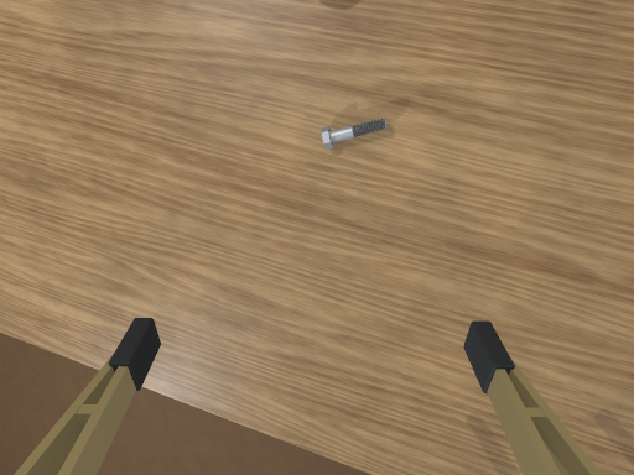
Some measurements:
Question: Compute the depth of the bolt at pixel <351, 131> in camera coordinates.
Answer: 0.300 meters

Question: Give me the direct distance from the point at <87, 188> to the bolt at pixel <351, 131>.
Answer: 0.281 meters

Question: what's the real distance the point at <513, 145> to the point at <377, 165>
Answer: 0.105 meters

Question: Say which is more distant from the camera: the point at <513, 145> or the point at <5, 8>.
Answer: the point at <5, 8>

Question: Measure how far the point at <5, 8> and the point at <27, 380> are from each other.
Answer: 1.683 meters

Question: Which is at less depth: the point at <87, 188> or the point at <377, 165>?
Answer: the point at <377, 165>

